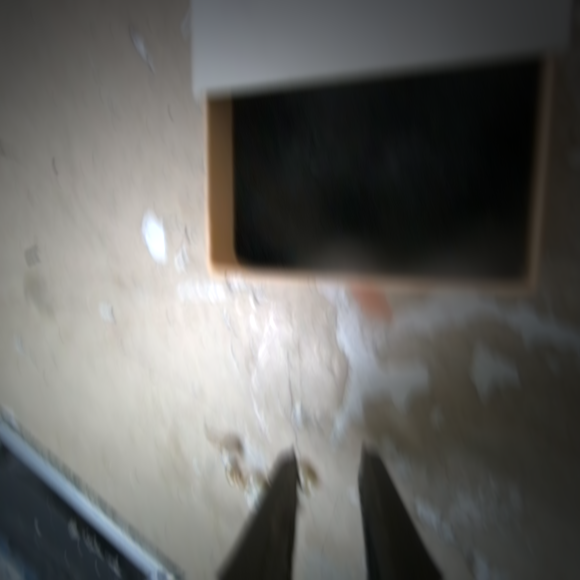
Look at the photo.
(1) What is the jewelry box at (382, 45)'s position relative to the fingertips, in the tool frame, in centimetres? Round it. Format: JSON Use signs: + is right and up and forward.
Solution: {"right_cm": 1, "up_cm": 10, "forward_cm": 3}
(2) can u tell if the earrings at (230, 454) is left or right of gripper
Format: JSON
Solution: {"value": "left"}
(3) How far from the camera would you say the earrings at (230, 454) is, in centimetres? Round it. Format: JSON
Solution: {"value_cm": 14}
